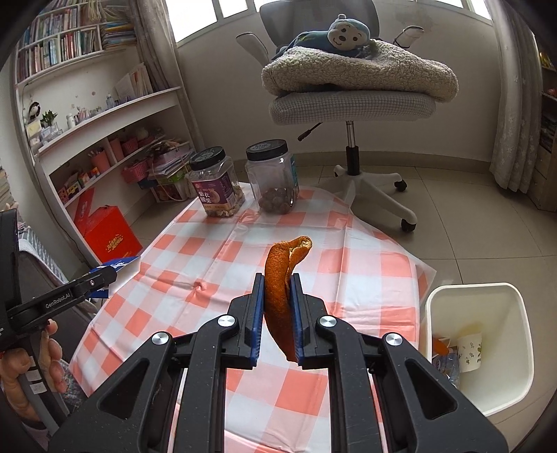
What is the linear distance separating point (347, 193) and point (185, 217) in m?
0.577

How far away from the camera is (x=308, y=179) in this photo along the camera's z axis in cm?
121.8

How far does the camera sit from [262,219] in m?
0.510

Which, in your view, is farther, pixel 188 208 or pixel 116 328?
pixel 188 208

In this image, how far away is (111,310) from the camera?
360 mm

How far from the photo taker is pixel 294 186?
1.672 ft

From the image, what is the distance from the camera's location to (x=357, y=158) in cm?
76.0

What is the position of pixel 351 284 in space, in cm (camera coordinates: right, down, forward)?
(11.5, 9.0, 31.9)

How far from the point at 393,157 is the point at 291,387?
131.5 cm

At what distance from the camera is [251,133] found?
131.3cm

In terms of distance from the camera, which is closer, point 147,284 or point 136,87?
point 147,284

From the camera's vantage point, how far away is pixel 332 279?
336 millimetres

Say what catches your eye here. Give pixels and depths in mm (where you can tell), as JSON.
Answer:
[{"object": "office chair", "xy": [352, 101], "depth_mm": 412}, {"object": "white trash bin", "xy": [477, 348]}, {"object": "orange peel", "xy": [282, 279], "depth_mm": 112}]

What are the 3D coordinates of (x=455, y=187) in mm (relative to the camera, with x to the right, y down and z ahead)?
(964, -217, 863)

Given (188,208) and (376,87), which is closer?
(376,87)

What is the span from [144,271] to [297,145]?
3.784 ft

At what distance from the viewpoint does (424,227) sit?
72.1 cm

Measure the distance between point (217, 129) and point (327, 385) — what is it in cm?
150.7
